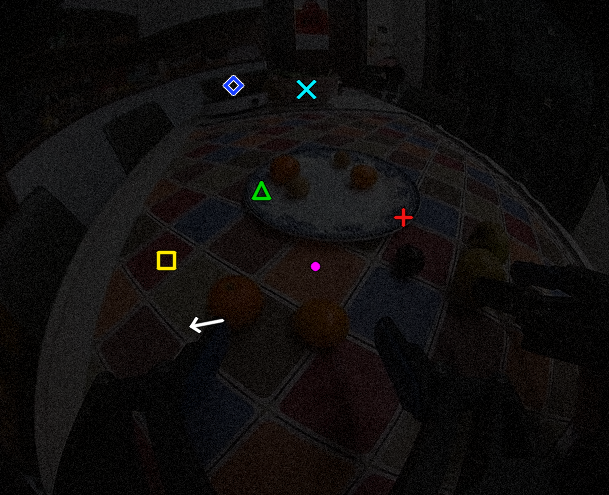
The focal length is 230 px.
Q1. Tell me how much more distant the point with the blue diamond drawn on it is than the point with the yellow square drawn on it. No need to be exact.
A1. 0.36 meters

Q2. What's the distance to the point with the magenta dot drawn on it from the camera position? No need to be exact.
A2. 0.20 meters

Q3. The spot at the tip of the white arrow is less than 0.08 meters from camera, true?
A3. no

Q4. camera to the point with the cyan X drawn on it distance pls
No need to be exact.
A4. 0.61 meters

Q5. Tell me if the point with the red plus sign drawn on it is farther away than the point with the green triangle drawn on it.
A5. no

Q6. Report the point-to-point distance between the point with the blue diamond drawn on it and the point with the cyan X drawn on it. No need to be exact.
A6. 0.24 meters

